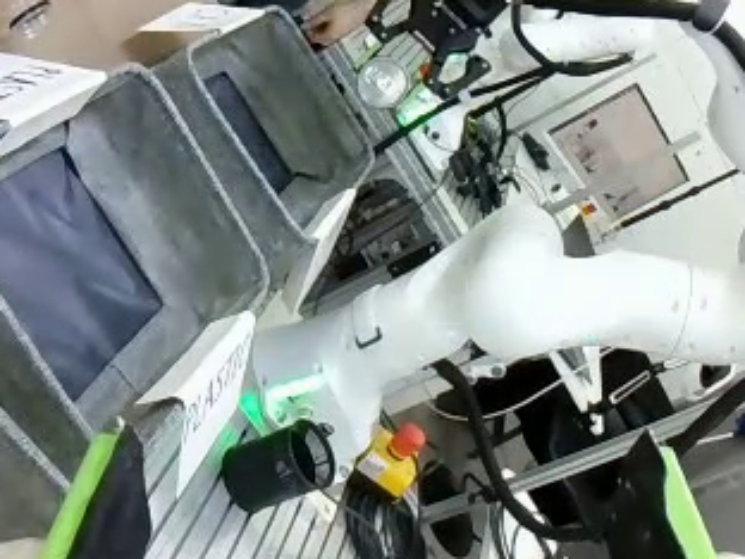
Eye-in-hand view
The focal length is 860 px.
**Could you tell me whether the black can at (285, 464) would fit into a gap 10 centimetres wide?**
yes

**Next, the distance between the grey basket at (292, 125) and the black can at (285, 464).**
40.3 centimetres

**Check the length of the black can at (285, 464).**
12.5 centimetres

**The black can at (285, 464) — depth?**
93.0 centimetres

